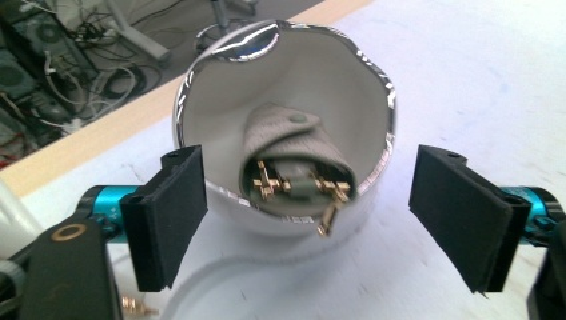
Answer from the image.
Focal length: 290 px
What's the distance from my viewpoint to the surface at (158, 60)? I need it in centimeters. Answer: 136.9
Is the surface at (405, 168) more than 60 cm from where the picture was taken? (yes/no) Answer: no
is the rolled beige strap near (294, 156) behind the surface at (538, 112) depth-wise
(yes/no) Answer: no
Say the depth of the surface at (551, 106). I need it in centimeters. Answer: 26.5
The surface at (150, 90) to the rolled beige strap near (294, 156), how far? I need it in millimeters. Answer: 1337
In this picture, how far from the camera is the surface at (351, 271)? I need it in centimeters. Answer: 20.0
